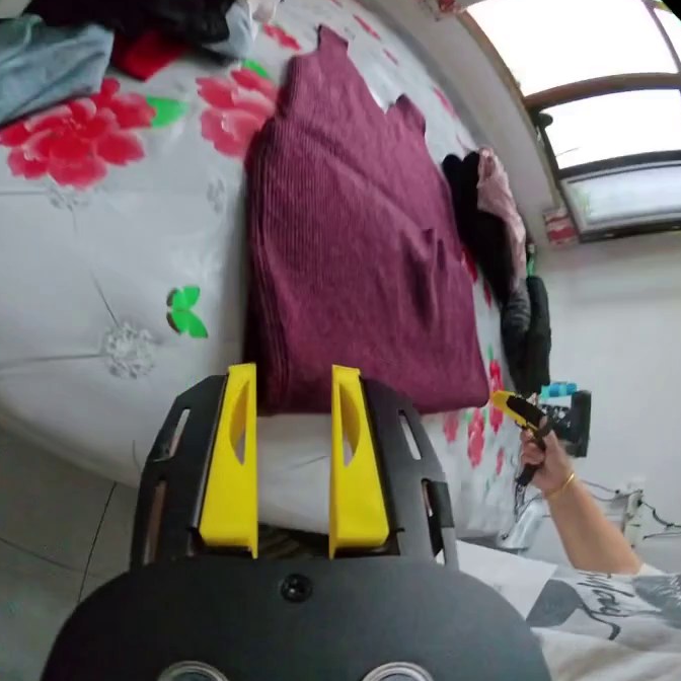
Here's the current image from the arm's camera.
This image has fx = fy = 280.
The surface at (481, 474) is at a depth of 57 cm.
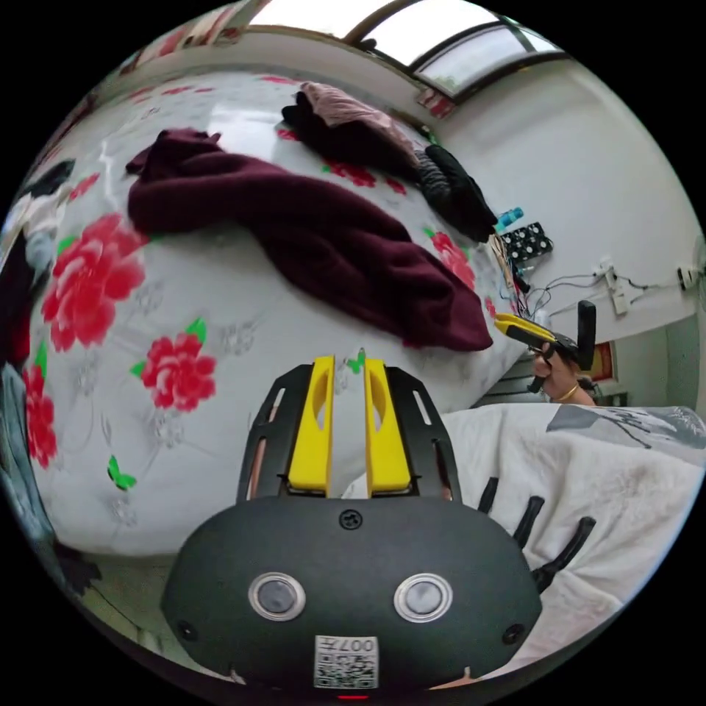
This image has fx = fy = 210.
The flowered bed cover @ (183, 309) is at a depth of 19 cm.
